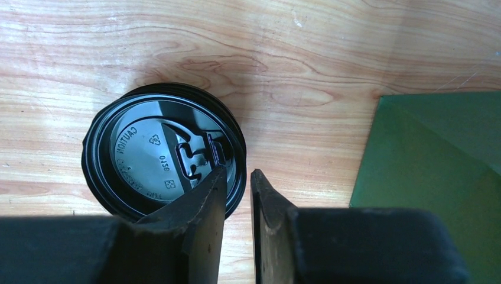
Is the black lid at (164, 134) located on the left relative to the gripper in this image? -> Yes
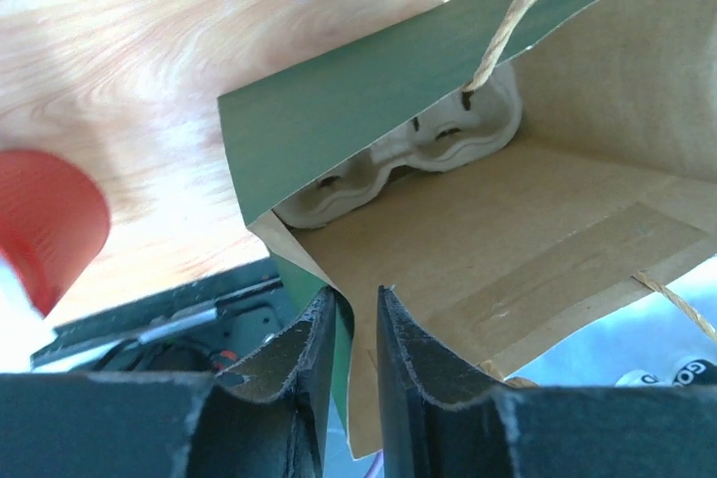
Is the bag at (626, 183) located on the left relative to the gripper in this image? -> No
